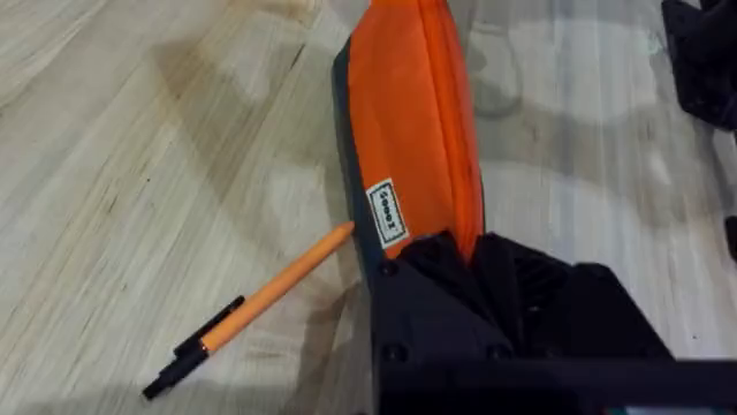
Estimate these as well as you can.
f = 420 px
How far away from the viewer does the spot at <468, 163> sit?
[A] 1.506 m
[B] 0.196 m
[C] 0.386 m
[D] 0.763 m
B
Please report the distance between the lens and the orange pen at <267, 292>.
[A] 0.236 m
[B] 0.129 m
A
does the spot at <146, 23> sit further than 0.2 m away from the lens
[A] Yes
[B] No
A
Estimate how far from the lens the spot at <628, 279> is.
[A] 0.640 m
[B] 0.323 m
B
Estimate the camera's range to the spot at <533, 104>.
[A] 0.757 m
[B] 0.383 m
B
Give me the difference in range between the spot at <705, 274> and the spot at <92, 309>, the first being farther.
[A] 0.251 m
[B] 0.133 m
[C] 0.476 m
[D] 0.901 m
B
